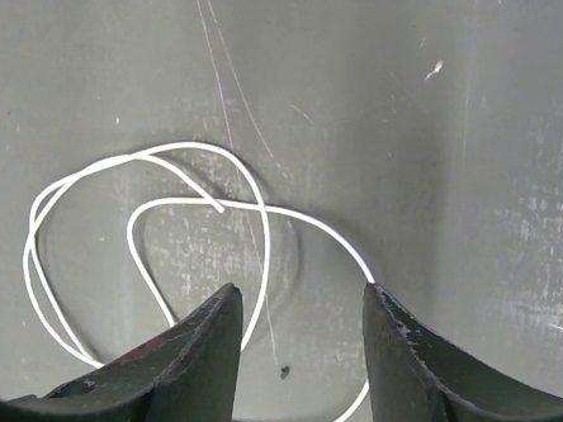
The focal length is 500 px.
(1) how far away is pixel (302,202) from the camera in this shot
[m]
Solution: Somewhere near 0.176 m.
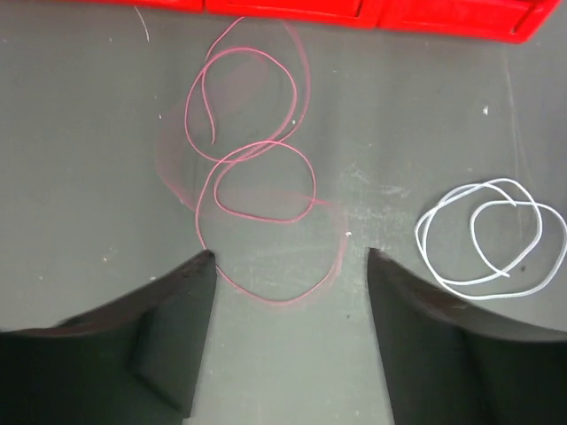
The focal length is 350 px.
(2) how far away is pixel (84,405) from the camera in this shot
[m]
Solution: Somewhere near 0.061 m.
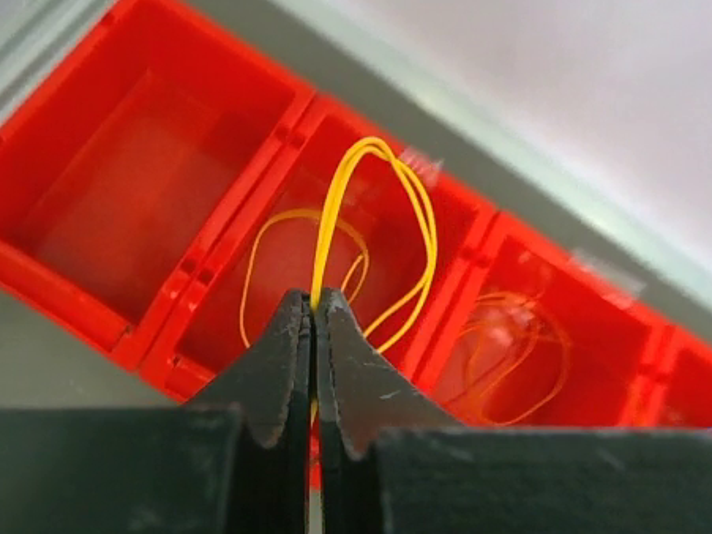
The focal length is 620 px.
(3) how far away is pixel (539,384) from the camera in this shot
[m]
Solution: Somewhere near 0.414 m.
